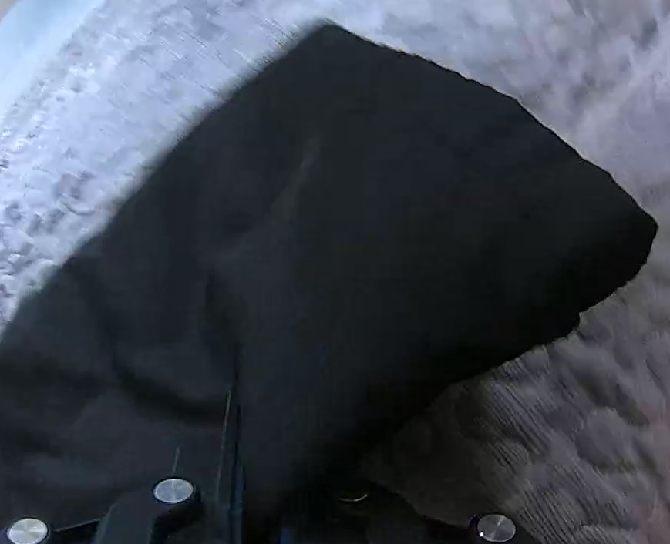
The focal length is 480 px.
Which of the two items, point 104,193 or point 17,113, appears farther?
point 17,113

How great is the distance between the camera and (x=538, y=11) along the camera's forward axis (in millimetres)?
193

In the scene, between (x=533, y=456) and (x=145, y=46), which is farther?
(x=145, y=46)

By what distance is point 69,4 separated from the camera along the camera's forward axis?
0.676m

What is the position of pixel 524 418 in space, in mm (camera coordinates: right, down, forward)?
(59, 43, 132)

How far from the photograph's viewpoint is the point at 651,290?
0.133 meters

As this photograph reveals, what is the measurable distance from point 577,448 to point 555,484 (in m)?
0.012

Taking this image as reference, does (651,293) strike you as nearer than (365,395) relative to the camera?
No

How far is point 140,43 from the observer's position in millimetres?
387

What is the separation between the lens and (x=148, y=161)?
27.8 cm

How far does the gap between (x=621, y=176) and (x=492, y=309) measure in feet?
0.307

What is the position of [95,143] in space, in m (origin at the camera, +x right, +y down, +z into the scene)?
(-0.187, -0.104, 0.332)

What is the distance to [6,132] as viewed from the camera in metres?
0.498

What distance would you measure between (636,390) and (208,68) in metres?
0.305

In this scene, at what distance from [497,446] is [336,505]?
0.072 meters

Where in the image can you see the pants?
(336,230)

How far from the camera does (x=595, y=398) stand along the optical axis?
0.127 m

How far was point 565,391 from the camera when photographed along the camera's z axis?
0.131 m
